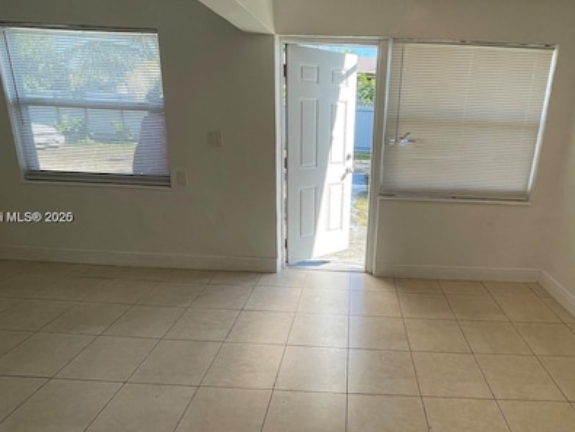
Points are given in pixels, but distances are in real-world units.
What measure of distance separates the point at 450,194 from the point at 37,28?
3.42m

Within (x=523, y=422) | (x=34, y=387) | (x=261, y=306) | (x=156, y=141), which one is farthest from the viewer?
(x=156, y=141)

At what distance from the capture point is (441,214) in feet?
9.36

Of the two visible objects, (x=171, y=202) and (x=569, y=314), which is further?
(x=171, y=202)

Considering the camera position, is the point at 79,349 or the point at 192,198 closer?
the point at 79,349

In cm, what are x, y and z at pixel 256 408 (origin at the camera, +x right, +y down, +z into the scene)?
(-12, 91, 178)

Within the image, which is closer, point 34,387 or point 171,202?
point 34,387

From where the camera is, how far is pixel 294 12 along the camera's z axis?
2.65m

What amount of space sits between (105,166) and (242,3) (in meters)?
2.01

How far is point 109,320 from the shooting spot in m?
2.64

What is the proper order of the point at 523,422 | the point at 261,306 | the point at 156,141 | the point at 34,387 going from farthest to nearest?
the point at 156,141 → the point at 261,306 → the point at 34,387 → the point at 523,422

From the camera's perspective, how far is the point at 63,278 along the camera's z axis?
10.9 ft

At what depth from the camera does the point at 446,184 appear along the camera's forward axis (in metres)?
2.81

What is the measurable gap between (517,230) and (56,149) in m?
3.88

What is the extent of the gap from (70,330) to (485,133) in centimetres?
319

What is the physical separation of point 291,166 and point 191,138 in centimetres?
82

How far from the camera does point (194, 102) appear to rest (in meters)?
3.01

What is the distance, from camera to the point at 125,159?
331 cm

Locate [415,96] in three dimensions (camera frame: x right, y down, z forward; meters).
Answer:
(1.01, -0.92, 2.68)

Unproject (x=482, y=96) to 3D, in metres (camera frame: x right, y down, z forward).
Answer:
(1.51, -0.92, 2.58)

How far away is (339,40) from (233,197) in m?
1.50

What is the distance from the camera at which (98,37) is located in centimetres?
307

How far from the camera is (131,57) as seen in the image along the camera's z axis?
306cm
